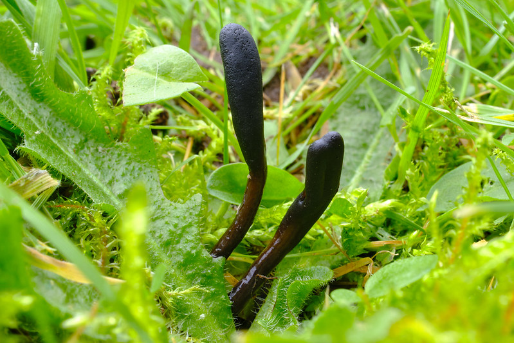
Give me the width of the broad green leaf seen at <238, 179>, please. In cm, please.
1.0
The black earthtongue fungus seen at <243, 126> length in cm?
4.4
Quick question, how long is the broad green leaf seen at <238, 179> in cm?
2.2
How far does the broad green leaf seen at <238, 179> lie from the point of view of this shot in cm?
13.5
